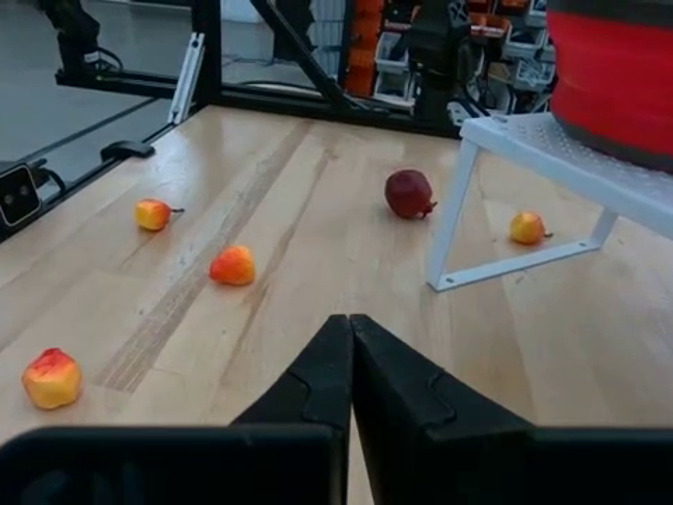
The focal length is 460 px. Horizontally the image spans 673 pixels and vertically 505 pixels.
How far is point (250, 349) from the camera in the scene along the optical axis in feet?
0.966

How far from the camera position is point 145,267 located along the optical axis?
1.163ft

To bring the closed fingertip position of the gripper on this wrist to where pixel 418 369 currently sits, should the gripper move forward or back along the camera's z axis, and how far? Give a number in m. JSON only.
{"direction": "back", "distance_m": 0.034}

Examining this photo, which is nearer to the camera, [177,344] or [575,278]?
[177,344]

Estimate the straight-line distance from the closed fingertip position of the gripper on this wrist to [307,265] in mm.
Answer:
276

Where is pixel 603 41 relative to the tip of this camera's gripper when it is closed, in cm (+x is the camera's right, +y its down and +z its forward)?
(12.7, -12.2, 12.0)

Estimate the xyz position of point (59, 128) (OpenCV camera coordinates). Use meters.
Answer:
(-1.779, -0.796, 2.766)

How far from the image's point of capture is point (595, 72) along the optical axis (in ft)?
0.808

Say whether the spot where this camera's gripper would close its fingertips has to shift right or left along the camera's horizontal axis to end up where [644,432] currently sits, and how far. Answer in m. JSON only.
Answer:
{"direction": "right", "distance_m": 0.021}

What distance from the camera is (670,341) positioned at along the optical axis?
0.354m

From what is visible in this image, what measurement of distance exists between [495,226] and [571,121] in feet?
0.693

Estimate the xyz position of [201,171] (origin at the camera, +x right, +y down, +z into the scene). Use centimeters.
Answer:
(-15.9, -9.4, 51.9)

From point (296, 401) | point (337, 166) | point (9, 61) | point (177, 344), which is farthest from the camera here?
point (9, 61)

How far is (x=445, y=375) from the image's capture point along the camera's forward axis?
0.074 m

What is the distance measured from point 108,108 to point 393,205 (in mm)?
3383

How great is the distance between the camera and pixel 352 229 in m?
0.443

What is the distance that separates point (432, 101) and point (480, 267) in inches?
15.07

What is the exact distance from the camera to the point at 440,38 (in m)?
0.646

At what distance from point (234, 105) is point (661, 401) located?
2.204ft

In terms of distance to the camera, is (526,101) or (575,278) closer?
(575,278)

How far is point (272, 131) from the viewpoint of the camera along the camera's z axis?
662 mm

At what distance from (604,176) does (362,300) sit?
178 mm

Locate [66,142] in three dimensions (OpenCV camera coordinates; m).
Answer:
(-1.620, -0.660, 2.588)

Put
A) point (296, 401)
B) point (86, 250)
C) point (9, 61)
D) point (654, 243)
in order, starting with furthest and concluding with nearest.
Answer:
point (9, 61)
point (654, 243)
point (86, 250)
point (296, 401)

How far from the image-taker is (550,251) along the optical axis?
44.4 centimetres

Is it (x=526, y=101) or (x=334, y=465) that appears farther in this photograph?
(x=526, y=101)

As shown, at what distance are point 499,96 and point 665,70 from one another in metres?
2.387
